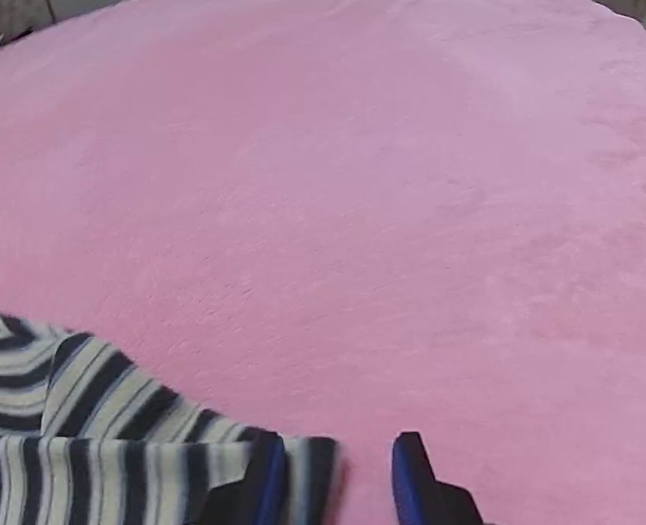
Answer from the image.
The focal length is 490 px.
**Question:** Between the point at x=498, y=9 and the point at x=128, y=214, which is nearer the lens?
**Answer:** The point at x=128, y=214

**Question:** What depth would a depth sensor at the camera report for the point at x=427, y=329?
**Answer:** About 0.162 meters

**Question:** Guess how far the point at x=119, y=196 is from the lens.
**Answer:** About 0.267 meters

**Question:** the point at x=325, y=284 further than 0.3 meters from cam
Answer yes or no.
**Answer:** No

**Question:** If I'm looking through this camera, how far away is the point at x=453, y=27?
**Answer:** About 0.418 meters

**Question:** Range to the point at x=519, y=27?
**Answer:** About 0.402 meters

